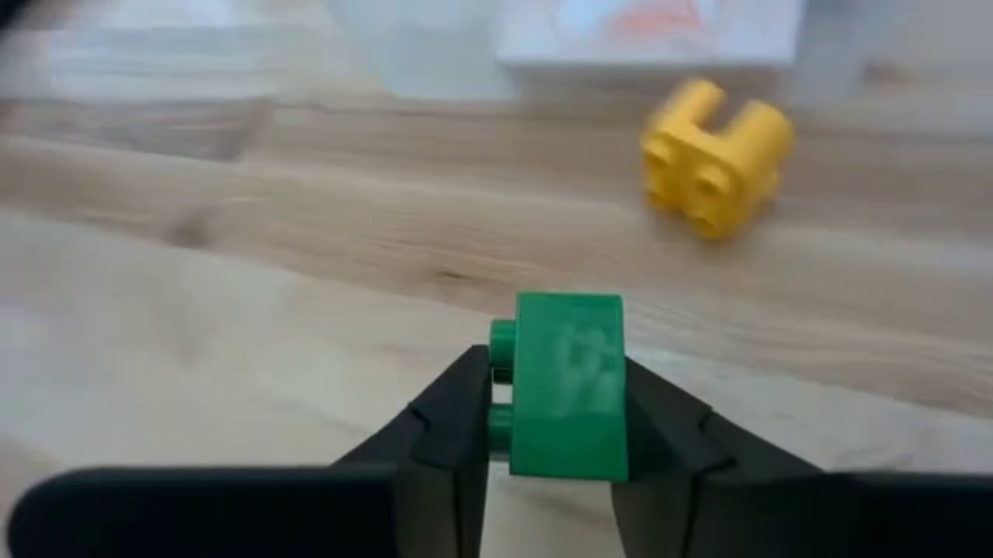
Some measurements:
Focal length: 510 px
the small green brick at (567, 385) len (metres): 0.032
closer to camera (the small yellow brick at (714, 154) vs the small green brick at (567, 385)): small green brick
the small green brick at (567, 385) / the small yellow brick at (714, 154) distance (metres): 0.073
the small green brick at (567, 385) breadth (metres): 0.019
